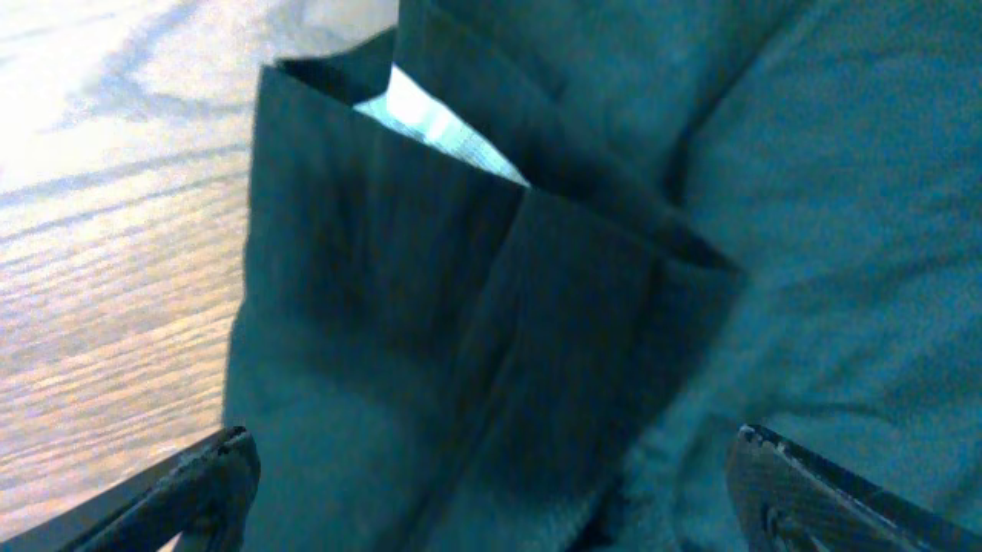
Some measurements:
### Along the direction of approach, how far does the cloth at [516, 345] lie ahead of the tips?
7.6 centimeters.

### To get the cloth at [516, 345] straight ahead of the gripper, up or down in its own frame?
Down.

